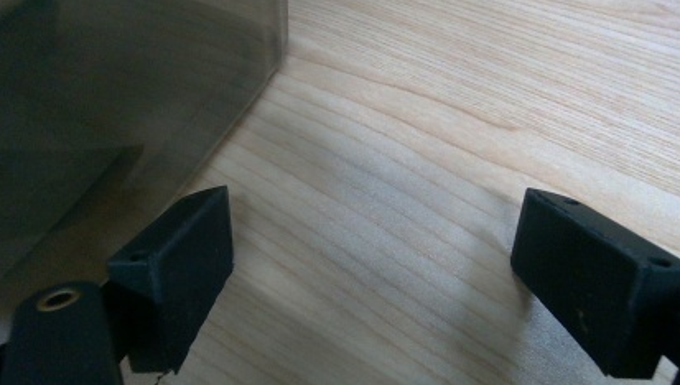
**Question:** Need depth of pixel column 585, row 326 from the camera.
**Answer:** 2.7 inches

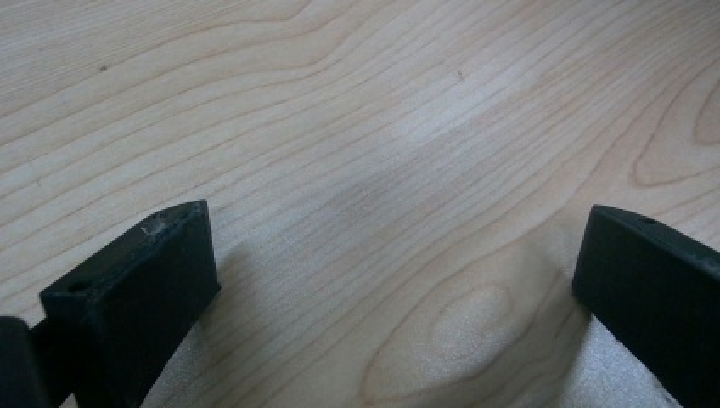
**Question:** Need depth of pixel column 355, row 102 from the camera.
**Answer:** 4.7 inches

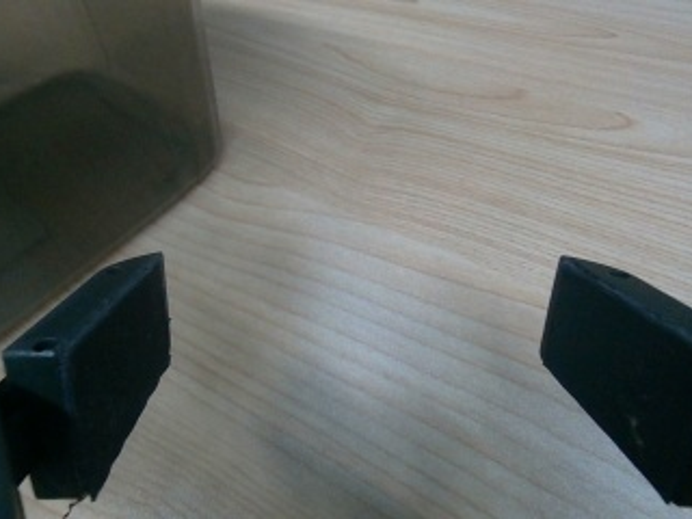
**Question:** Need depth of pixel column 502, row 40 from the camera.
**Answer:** 9.1 inches

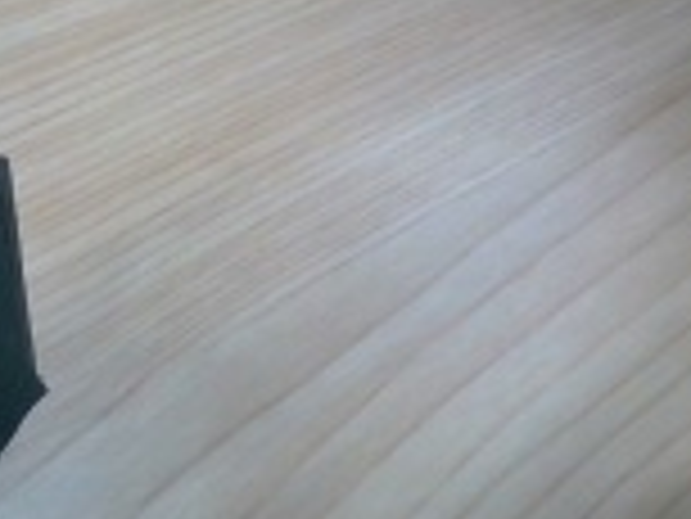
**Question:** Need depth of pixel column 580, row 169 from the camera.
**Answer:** 6.3 inches

